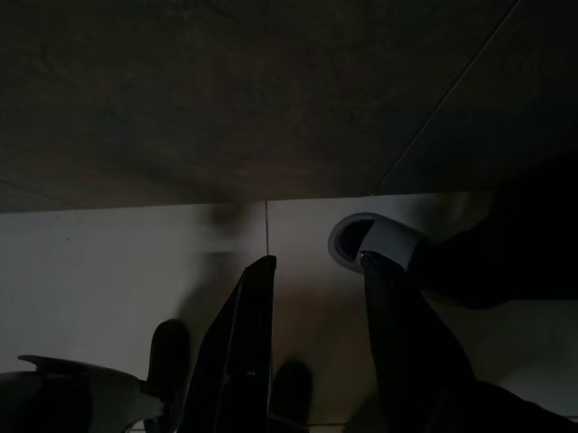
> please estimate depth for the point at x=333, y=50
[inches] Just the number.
10.1
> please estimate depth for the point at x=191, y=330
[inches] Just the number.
26.2
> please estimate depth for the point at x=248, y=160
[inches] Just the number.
18.0
